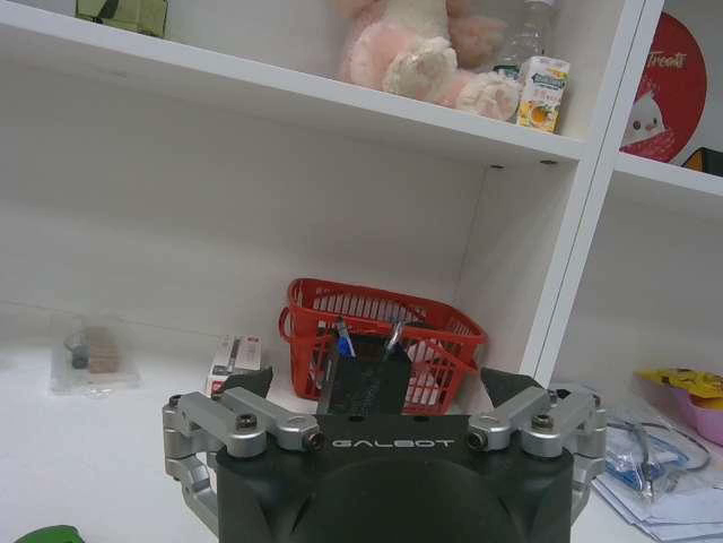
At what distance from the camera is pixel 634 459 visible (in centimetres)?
44.4

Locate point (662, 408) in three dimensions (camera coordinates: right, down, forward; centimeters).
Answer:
(49.8, 21.4, 70.2)

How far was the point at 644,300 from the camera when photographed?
68.1 cm

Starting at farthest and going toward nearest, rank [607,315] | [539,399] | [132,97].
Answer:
[607,315] > [132,97] > [539,399]

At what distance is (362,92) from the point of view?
37.2cm

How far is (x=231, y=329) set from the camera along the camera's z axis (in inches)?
24.52

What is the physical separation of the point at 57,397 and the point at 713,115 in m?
0.885

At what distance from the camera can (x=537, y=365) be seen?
0.441 m

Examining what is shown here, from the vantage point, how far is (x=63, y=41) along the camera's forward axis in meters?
0.352

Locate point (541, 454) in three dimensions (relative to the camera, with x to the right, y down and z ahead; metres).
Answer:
(0.048, 0.045, 0.111)

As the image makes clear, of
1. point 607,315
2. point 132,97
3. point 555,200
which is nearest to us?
point 555,200

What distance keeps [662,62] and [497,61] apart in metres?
0.230

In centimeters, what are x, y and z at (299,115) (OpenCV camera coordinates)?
(-5.9, -17.6, 48.4)

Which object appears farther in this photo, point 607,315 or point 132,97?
point 607,315

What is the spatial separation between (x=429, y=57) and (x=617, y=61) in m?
0.167

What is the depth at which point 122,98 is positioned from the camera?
1.796 feet

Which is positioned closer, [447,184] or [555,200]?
[555,200]

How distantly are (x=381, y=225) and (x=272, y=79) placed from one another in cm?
28.4

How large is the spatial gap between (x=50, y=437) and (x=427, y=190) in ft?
1.621

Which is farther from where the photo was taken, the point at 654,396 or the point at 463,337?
the point at 654,396

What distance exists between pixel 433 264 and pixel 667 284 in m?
0.379

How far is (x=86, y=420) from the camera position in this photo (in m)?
0.382

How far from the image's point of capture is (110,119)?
1.810ft
